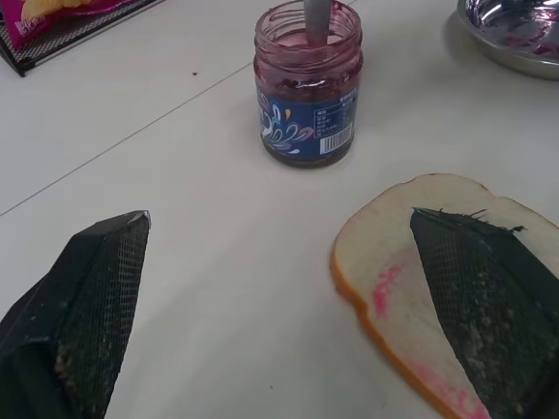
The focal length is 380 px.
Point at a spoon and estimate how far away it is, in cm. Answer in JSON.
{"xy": [316, 5], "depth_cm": 18.2}
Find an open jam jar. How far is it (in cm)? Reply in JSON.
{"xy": [308, 85], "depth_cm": 18.1}
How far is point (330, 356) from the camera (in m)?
0.161
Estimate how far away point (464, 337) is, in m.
0.078
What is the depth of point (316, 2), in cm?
18.1
